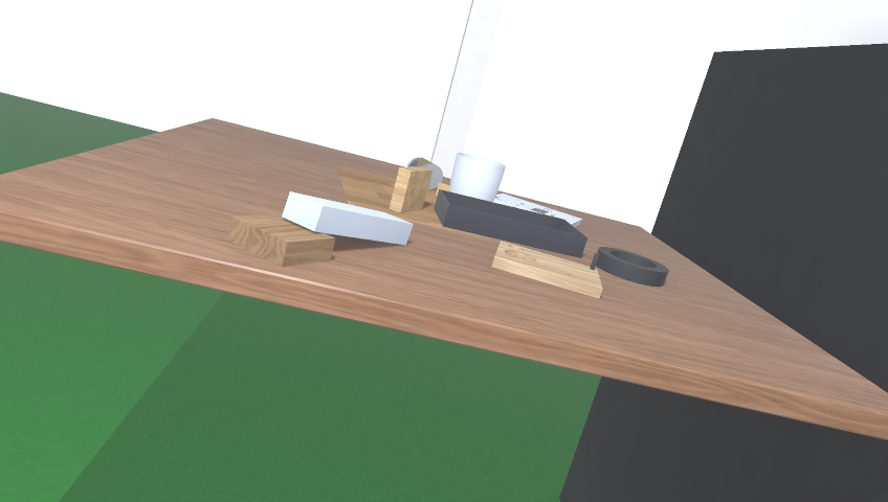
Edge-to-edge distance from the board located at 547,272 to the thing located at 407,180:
171 millimeters
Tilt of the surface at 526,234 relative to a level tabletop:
90°
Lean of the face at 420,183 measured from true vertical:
0°
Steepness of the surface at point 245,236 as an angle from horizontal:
90°
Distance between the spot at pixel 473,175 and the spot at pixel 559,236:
195 millimeters
